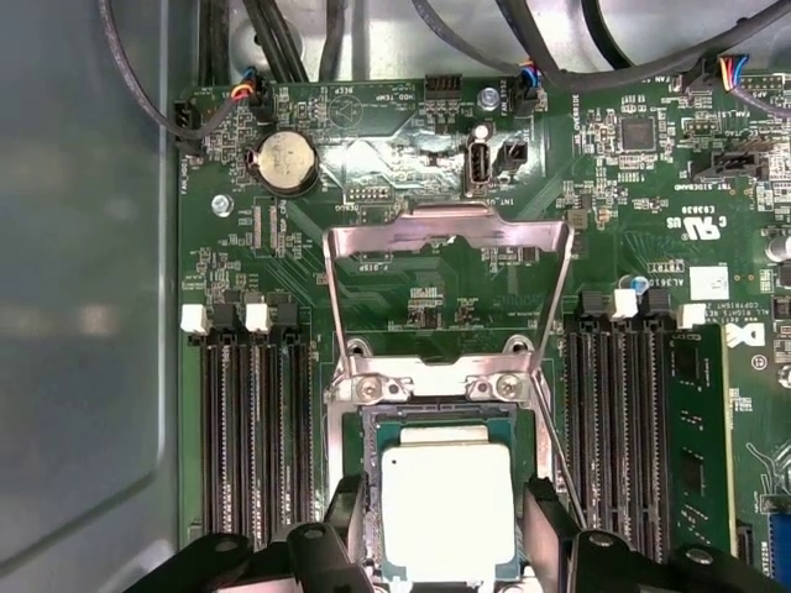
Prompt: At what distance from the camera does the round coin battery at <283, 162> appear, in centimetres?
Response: Roughly 16.7 cm.

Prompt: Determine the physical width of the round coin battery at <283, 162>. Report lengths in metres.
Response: Roughly 0.024 m.

